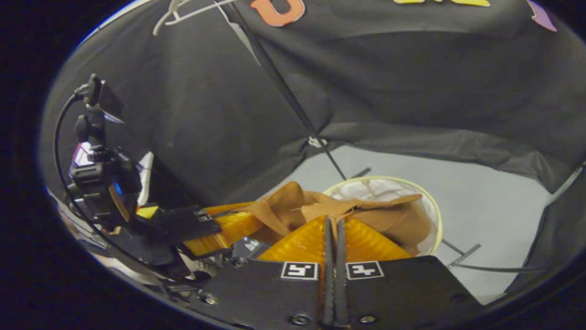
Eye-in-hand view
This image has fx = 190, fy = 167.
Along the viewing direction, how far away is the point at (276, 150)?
Its depth is about 126.5 centimetres.

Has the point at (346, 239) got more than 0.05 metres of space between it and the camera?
yes

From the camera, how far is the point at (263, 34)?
Roughly 61.4 centimetres.

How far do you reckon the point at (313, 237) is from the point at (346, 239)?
Around 2.1 centimetres.

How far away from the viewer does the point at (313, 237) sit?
The point at (313, 237) sits about 11.4 centimetres away.

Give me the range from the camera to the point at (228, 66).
About 72.6 centimetres from the camera.

